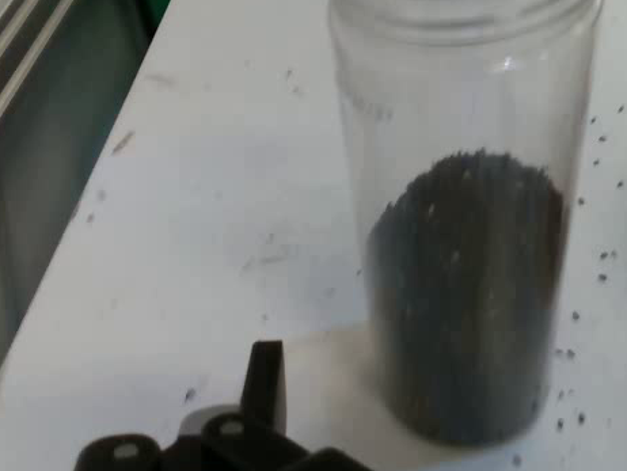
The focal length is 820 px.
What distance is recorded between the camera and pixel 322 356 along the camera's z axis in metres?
0.329

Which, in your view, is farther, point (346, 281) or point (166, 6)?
point (166, 6)

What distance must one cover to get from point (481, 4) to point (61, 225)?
712 mm

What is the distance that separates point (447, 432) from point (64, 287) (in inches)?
7.33

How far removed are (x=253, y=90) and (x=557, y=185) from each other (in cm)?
27.0

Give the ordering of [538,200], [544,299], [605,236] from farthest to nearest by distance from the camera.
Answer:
[605,236] → [544,299] → [538,200]

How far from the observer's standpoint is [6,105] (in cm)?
57.0

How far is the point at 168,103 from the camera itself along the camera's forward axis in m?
0.456

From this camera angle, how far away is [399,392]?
0.950 ft

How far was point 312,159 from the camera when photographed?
40.9 cm

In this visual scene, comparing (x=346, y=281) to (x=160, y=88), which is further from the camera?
(x=160, y=88)

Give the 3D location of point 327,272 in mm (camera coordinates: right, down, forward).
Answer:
(6, 16, 359)

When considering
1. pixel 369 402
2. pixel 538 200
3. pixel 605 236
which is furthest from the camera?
pixel 605 236

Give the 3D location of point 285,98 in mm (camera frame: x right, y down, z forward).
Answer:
(-15, -75, 445)

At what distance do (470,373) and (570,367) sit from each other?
6.7 centimetres

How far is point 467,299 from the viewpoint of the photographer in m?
0.236

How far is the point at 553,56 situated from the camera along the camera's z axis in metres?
0.176

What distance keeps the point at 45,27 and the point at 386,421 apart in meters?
0.456

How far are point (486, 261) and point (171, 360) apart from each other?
0.162 m

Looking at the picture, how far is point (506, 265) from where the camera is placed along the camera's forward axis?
0.741 feet

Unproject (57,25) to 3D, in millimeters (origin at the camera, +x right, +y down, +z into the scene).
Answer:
(-199, -164, 640)

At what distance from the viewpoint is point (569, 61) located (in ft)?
0.594

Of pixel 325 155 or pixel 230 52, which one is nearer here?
pixel 325 155
